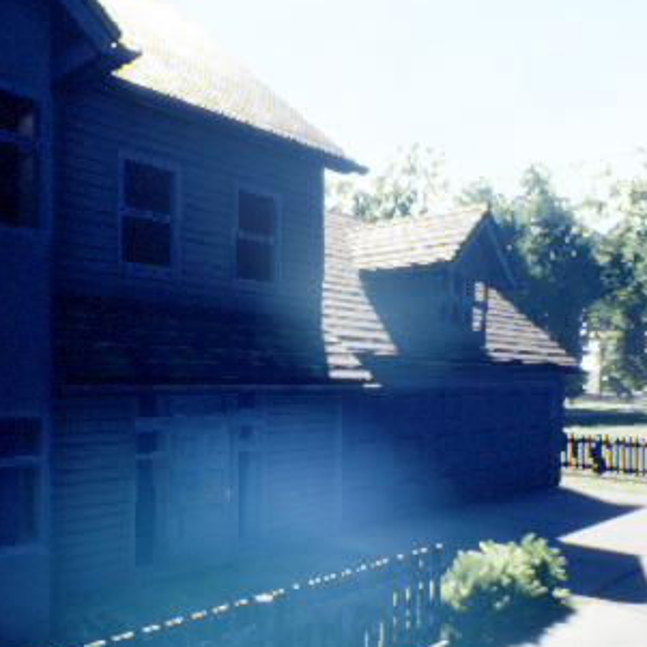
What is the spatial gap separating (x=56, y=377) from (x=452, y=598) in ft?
17.3

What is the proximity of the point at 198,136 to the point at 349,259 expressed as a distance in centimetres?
713

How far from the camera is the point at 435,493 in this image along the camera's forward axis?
15.1 meters

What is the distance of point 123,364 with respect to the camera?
855 cm

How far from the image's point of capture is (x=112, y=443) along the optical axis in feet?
31.3

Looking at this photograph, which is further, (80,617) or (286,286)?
(286,286)

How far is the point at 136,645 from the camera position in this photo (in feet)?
23.2

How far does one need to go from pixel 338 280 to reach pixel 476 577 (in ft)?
29.8

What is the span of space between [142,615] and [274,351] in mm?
4318

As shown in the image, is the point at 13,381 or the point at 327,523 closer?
the point at 13,381

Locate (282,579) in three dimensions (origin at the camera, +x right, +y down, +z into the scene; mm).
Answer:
(-601, 3798, 9814)

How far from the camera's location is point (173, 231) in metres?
10.5

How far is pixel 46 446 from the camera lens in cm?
773

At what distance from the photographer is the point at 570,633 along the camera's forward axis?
24.4 ft

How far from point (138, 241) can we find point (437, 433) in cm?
794

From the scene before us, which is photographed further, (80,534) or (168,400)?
(168,400)

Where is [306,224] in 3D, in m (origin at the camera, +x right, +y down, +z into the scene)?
(-0.29, -1.69, 12.49)

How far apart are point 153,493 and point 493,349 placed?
32.4 ft

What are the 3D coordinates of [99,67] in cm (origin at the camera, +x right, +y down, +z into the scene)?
(-258, -291, 845)

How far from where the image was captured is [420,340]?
15.1 metres

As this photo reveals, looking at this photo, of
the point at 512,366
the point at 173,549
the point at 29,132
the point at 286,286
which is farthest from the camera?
the point at 512,366

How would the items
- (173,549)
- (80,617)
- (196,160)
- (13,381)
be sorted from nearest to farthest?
(13,381) → (80,617) → (173,549) → (196,160)

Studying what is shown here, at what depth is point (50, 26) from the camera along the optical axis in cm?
816
